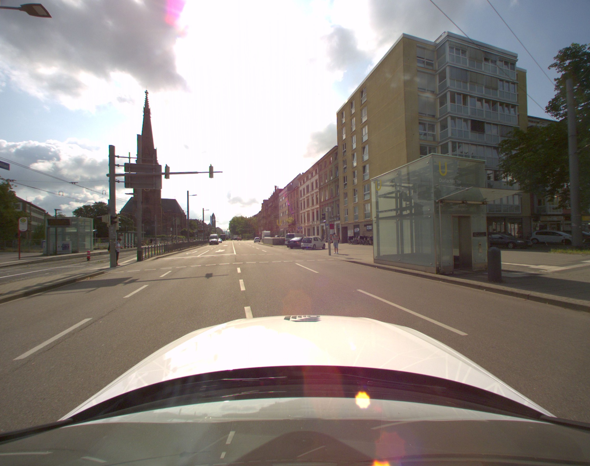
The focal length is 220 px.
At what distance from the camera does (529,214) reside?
29746mm

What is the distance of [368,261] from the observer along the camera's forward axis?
1160 centimetres

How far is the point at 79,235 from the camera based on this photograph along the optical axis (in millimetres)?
26452

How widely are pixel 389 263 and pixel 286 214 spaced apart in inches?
2688

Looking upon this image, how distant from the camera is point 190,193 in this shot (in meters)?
35.9

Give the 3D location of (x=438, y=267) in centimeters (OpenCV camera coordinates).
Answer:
(540, 138, 854)

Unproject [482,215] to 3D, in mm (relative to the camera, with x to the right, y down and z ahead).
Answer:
(21264, -1880, 25534)

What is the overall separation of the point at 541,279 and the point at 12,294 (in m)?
15.4

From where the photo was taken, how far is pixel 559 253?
1264 cm

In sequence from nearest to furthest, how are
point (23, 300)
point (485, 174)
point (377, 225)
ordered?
point (23, 300), point (377, 225), point (485, 174)

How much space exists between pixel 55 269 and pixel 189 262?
7.91 metres

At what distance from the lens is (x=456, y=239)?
919 centimetres

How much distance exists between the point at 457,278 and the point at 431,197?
10.6 feet

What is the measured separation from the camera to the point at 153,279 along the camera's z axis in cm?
823

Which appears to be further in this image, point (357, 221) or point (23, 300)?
point (357, 221)

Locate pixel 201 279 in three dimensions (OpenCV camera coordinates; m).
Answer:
(-3.44, 1.67, 7.76)

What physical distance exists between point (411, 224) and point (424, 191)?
133cm

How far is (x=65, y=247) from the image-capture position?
25.8m

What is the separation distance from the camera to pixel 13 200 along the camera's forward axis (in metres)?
59.1

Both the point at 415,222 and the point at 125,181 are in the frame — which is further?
the point at 125,181

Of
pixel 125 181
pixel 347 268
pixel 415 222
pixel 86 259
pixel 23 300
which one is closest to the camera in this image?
pixel 23 300

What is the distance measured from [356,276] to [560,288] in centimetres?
511

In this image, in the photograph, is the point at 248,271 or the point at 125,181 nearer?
the point at 248,271
